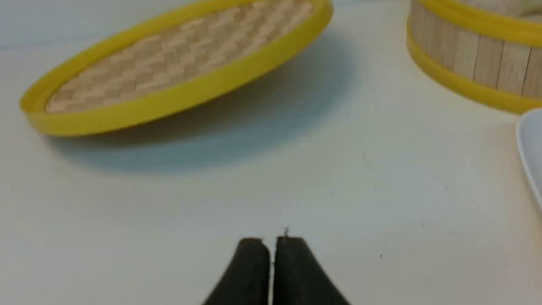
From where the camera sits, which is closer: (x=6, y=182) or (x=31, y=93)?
(x=6, y=182)

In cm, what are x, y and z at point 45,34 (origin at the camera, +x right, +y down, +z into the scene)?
(-24.6, -12.9, 59.1)

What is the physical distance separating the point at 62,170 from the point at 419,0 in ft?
1.009

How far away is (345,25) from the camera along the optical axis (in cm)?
54.9

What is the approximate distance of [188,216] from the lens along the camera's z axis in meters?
0.352

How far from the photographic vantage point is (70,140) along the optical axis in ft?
1.429

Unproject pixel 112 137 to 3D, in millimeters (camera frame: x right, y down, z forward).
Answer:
(-126, -12, 432)

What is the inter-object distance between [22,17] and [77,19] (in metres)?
0.058

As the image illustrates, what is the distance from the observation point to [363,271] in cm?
30.3

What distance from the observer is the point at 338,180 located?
365 millimetres

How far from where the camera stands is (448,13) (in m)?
0.405

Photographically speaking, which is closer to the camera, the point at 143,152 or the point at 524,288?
the point at 524,288

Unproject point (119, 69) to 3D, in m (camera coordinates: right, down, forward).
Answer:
(-0.139, -0.077, 0.499)

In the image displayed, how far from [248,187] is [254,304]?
282 mm

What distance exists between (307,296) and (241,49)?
0.378m

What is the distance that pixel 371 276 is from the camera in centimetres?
30.0

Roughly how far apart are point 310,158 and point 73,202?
167 mm

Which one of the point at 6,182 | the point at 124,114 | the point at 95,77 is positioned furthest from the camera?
the point at 95,77

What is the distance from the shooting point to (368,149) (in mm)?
387

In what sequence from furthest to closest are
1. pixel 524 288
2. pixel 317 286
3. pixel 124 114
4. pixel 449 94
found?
pixel 449 94 > pixel 124 114 > pixel 524 288 > pixel 317 286

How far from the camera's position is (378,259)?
0.309 metres

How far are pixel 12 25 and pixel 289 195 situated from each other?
40.2 centimetres

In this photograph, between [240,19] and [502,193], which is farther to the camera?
[240,19]
